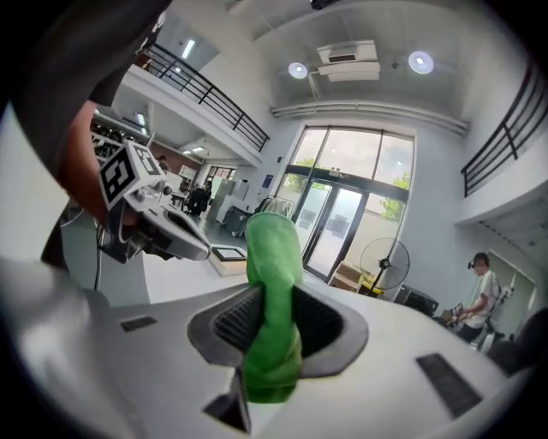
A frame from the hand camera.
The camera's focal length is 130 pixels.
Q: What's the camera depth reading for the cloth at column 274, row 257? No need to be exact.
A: 0.1 m.
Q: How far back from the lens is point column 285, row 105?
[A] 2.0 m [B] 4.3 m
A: B
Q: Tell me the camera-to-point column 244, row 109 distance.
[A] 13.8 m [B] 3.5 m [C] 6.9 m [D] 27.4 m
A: B
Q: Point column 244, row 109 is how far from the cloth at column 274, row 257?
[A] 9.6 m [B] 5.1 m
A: B
